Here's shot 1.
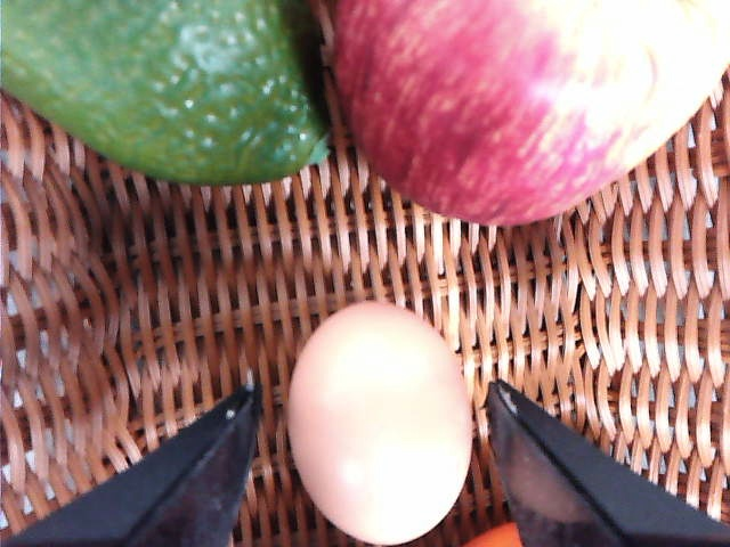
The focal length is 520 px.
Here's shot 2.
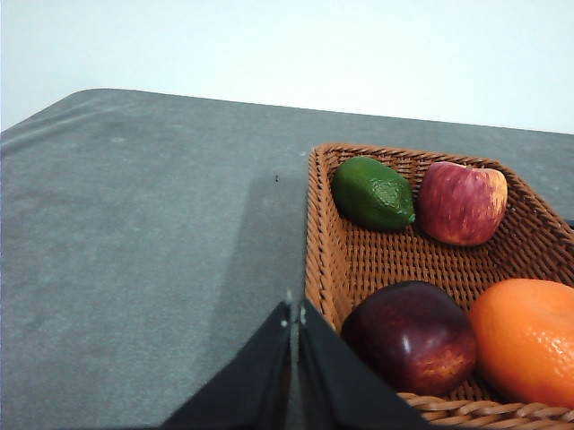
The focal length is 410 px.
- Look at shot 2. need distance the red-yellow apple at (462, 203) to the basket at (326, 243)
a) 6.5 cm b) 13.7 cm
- b
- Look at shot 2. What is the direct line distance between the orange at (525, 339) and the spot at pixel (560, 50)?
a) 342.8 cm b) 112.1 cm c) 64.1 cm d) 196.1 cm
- c
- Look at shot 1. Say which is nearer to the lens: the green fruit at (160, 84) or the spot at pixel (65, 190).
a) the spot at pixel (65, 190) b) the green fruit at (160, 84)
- b
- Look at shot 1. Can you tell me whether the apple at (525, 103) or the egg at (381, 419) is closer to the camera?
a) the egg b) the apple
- b
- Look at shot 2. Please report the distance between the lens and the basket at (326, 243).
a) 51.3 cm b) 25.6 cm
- b
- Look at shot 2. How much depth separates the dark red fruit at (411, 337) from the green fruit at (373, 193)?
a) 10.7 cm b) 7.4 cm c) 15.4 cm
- c
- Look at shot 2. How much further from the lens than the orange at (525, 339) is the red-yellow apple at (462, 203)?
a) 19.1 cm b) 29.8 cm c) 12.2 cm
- c
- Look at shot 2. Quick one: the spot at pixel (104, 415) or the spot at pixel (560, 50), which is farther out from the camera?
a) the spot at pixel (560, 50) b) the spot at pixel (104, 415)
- a
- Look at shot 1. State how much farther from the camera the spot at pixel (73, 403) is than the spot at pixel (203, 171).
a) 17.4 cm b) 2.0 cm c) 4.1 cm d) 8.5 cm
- b
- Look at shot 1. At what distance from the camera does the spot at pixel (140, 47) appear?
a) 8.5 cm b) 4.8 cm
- a
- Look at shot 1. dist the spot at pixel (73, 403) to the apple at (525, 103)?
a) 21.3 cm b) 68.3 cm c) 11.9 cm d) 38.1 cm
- c
